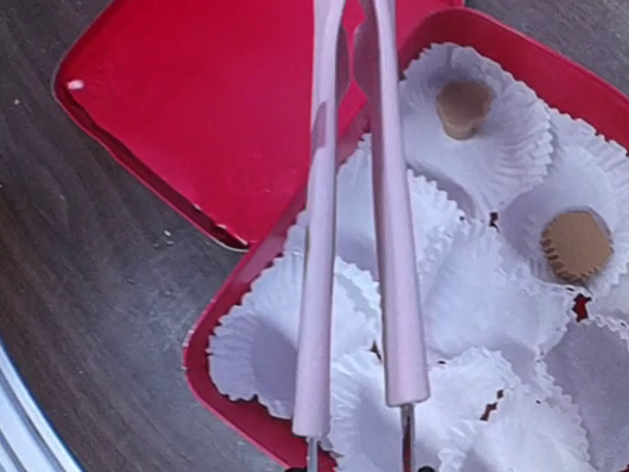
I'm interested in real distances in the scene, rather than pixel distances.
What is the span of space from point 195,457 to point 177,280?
89 mm

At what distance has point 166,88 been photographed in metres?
0.250

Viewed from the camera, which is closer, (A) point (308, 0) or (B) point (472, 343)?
(B) point (472, 343)

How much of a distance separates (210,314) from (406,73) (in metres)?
0.127

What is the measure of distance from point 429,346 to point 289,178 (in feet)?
0.332

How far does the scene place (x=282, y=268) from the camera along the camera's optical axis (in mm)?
197

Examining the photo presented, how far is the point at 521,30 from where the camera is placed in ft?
0.722

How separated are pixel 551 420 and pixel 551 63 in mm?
145

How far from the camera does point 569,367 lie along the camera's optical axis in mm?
173

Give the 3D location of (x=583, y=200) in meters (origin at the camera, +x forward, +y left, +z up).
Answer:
(0.182, -0.116, 0.015)

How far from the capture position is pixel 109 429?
0.226 m

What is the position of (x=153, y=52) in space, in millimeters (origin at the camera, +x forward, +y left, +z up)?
(257, 97, 108)

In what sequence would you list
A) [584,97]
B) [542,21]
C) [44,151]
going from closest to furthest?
[584,97]
[542,21]
[44,151]

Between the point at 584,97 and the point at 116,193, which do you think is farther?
the point at 116,193

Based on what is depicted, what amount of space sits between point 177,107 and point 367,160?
0.377 feet

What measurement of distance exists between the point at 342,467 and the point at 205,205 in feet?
0.451

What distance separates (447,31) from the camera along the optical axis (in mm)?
182

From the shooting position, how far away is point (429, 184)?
0.629 feet

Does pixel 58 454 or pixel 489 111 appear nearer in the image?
pixel 489 111

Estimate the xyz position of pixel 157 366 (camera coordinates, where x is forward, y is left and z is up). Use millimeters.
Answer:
(227, 80, -66)

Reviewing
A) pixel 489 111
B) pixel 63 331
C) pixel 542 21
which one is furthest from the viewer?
pixel 63 331

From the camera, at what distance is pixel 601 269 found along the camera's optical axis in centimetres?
17.7

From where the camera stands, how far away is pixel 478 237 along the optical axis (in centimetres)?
18.4
